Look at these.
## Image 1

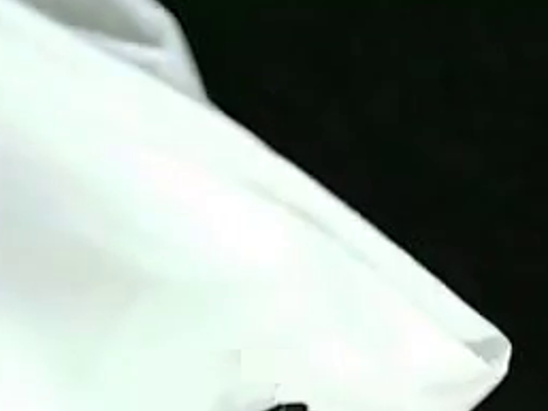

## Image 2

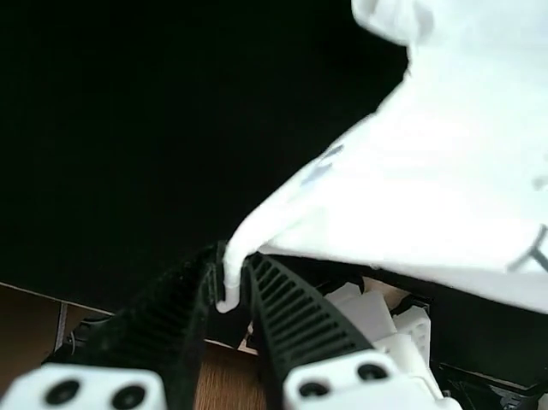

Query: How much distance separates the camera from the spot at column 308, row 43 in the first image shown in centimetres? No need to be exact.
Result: Roughly 16 centimetres
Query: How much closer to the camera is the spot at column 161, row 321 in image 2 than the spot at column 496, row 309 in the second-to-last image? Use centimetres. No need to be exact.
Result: 8 centimetres
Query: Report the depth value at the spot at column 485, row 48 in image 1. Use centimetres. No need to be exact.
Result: Roughly 16 centimetres
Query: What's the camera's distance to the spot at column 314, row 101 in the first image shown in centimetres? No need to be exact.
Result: Roughly 16 centimetres
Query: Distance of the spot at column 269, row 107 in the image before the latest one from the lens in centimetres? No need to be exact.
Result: Roughly 17 centimetres
